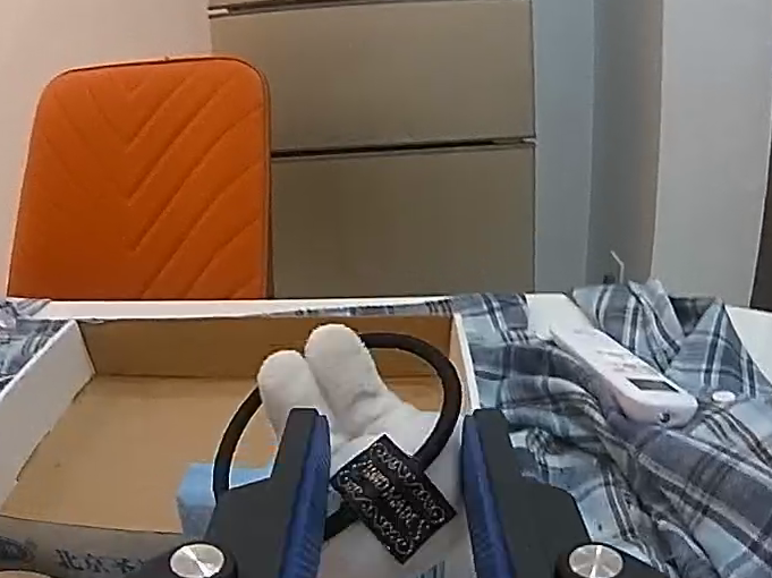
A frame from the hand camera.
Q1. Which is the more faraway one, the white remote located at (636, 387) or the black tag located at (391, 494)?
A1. The white remote

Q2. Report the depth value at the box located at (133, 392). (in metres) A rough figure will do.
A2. 0.40 m

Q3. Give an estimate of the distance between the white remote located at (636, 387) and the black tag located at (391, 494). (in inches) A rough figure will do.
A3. 10 in

